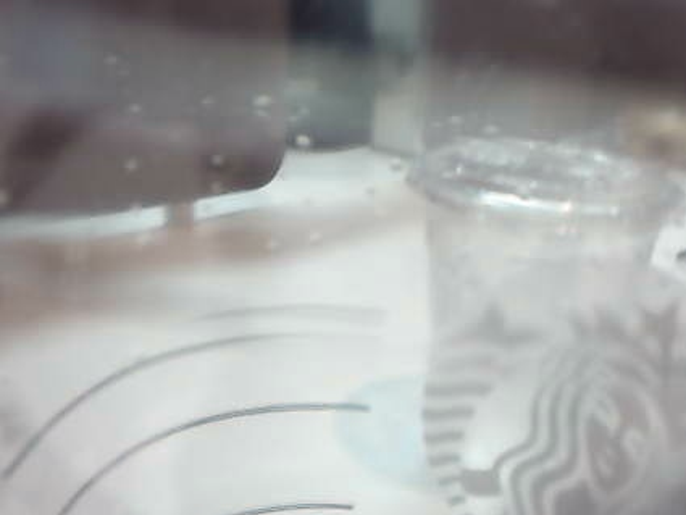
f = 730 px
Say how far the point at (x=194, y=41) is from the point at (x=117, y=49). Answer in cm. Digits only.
6
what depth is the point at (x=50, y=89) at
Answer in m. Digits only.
0.47
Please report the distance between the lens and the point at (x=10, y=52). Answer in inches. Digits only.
18
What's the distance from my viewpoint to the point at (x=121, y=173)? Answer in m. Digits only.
0.53
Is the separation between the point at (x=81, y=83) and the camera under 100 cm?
Yes
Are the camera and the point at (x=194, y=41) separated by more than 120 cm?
No
